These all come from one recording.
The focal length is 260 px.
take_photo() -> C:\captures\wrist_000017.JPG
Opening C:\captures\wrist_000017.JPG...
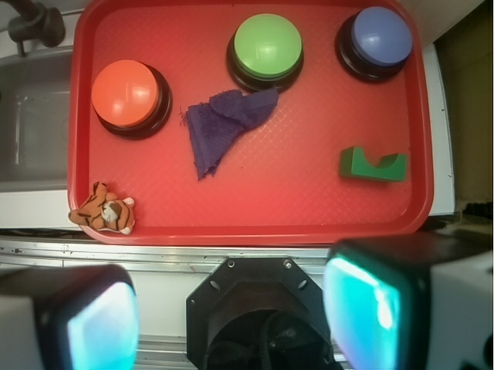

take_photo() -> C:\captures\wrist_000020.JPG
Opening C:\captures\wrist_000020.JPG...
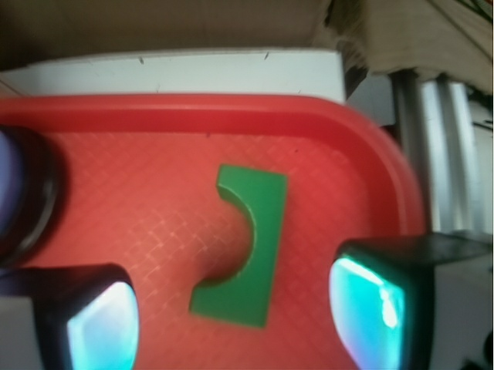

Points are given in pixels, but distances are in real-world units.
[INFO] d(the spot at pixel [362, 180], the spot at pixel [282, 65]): 3 inches.
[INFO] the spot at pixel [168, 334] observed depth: 5 inches.
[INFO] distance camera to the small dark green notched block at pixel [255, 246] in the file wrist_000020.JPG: 4 inches.
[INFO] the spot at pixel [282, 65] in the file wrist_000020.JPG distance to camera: 6 inches.
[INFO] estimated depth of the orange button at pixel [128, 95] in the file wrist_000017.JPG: 10 inches.
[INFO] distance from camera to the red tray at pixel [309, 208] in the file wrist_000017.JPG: 11 inches.
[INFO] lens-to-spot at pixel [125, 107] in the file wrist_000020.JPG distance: 5 inches.
